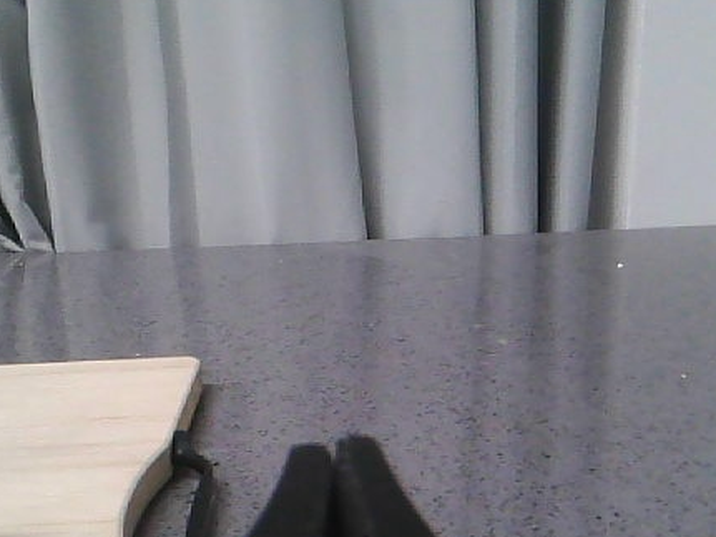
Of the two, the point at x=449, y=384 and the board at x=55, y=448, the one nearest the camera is the board at x=55, y=448.
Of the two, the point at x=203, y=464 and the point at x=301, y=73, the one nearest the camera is the point at x=203, y=464.
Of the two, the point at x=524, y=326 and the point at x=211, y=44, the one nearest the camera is the point at x=524, y=326.
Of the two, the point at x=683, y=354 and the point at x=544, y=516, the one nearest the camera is the point at x=544, y=516.
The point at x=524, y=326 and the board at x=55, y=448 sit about 30.2 cm from each other.
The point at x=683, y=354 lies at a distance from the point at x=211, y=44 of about 48.5 cm.
